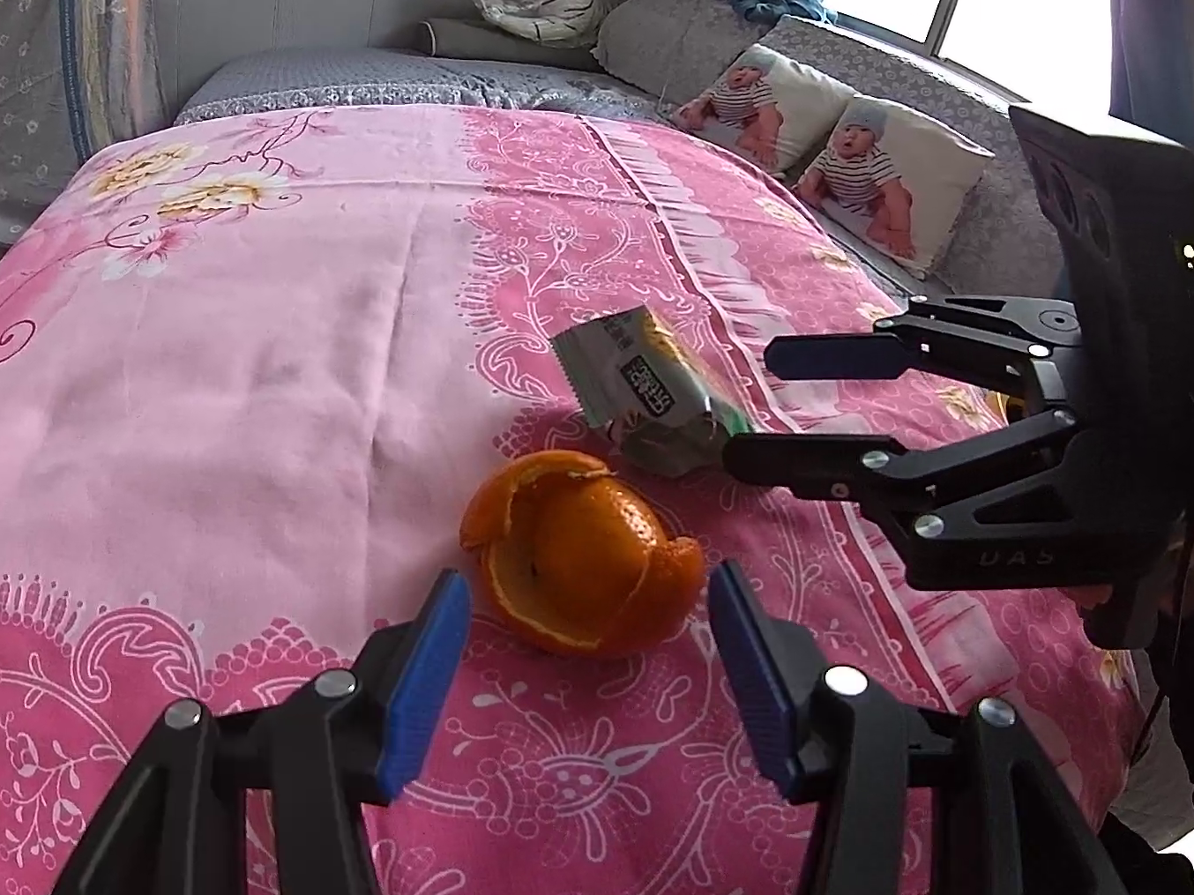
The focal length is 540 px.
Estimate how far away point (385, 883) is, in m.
0.083
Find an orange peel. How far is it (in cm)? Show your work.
Pixel: (580, 565)
Edges: (484, 483), (666, 638)
Size in the image = √((666 - 484)² + (638 - 483)²) = 239 px
Actual size ≈ 6.3 cm
Distance = focal length · actual size / size in the image = 540 · 6.3 / 239 = 14.2 cm
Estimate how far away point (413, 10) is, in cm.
155.3
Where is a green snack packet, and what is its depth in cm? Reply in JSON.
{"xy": [639, 386], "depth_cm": 16.9}
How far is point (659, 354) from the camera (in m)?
0.170
